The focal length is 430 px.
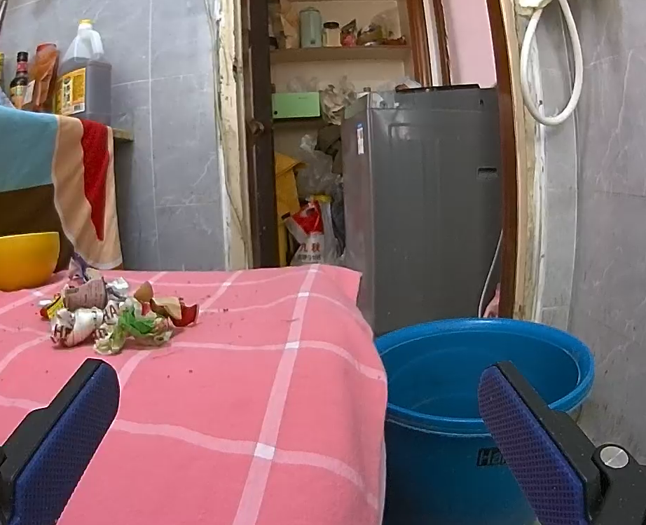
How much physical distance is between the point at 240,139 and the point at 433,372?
25.80 inches

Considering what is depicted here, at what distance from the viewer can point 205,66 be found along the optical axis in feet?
2.859

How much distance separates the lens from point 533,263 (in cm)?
99.4

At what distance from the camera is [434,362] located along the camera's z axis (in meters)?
0.563

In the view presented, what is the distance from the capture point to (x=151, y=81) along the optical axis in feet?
2.851

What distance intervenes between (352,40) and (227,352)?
2.162 metres

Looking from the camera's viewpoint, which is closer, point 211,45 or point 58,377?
point 58,377

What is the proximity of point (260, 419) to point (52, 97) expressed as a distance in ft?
2.824

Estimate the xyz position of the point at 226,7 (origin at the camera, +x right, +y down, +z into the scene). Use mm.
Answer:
(-215, -586, 850)

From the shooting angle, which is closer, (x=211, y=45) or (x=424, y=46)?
(x=211, y=45)

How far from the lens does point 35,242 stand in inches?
17.46

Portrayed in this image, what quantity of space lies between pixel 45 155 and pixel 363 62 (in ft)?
6.328

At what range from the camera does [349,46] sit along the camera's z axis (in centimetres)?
204.8

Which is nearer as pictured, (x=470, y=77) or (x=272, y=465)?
(x=272, y=465)

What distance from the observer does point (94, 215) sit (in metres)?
0.722

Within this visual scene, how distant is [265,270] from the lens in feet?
1.853

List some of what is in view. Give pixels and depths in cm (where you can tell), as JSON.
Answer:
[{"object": "blue bucket", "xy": [480, 442]}, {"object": "grey appliance", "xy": [424, 197], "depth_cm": 132.3}]

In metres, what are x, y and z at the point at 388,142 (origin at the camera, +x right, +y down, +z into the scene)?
(0.204, -0.365, 1.278)
